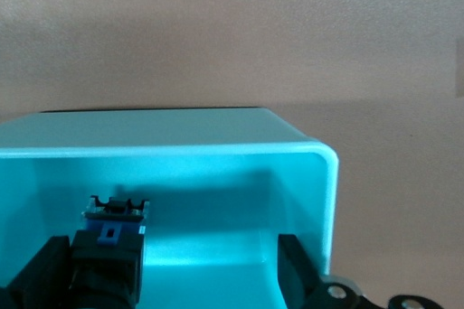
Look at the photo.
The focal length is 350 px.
[request] Where is the box at 302,161 vertically relative to where my hand is pointing, in the wrist camera image? In inches, please.
[reply] 1.8 inches up.
[request] Along the viewing direction, how far away is the box at 302,161? In inches, please.
[reply] Approx. 5.4 inches.
[request] Checking alignment with the box at 302,161: does the arm go left or right?
[reply] Right.
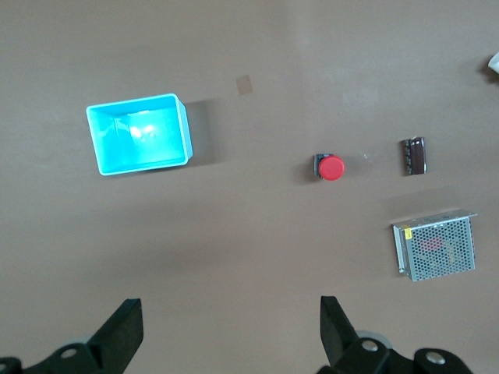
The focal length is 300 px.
[request] Where is the red button at 331,167 vertically relative to where my hand is pointing, in the wrist camera image? In inches, please.
[reply] 2.8 inches up.
[request] Along the viewing direction, how far away is the red button at 331,167? In inches, please.
[reply] Approx. 17.9 inches.
[request] Checking alignment with the red button at 331,167: does the arm go left or right?
[reply] Right.
